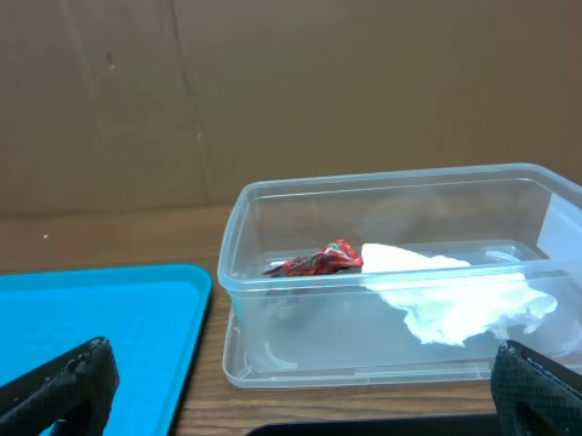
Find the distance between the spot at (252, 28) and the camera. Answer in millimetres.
530 mm

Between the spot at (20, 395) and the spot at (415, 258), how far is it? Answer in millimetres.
378 mm

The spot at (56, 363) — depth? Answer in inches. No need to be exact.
3 in

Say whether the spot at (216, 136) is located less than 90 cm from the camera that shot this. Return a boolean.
true

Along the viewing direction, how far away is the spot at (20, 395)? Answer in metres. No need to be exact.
0.07 m

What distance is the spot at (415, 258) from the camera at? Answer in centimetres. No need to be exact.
40 cm

